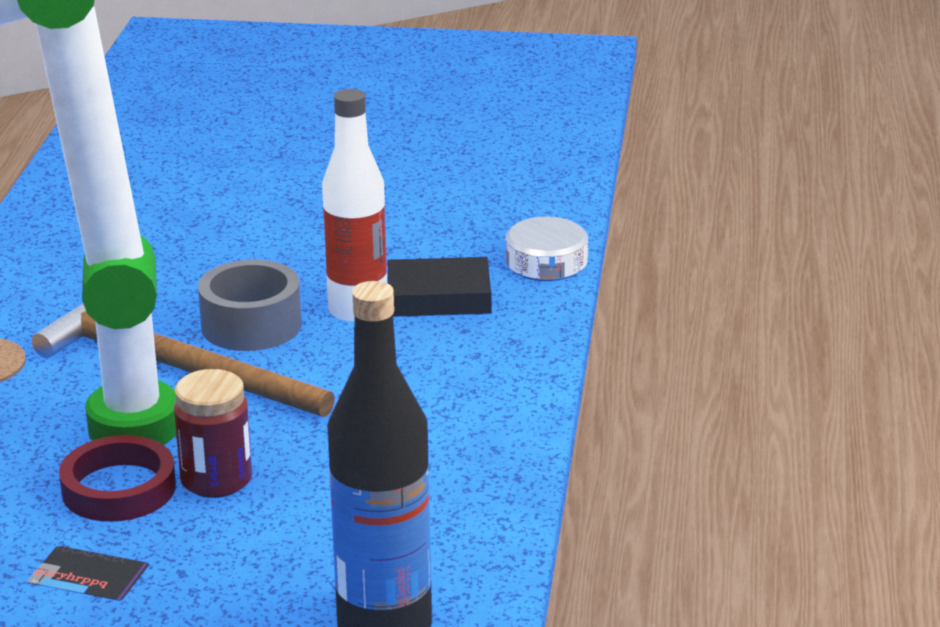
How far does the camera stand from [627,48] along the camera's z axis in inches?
108.72

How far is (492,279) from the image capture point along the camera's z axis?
87.91 inches

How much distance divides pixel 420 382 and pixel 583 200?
1.368 ft

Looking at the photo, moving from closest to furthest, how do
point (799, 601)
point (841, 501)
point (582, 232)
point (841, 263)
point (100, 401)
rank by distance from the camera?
point (100, 401) → point (582, 232) → point (799, 601) → point (841, 501) → point (841, 263)

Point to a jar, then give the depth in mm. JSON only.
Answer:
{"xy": [212, 433], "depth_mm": 1853}

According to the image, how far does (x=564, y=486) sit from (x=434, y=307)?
320 millimetres

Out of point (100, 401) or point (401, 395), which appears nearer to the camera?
point (401, 395)

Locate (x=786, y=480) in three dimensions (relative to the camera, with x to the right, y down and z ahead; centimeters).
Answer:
(46.8, 24.7, 322.0)

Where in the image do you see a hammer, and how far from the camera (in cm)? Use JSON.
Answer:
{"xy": [193, 362], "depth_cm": 205.7}

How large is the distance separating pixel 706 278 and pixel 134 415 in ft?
6.430

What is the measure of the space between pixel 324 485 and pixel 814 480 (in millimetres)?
1462

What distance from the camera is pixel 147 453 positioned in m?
1.923

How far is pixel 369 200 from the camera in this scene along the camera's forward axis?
2.099 meters

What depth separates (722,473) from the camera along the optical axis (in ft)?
10.621

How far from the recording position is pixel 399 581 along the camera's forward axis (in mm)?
1675

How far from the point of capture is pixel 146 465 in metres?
1.931

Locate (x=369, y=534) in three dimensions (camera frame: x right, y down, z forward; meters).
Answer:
(-0.077, 0.168, 1.651)

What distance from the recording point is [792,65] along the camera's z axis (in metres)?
4.575

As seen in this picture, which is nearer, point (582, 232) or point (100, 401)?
point (100, 401)
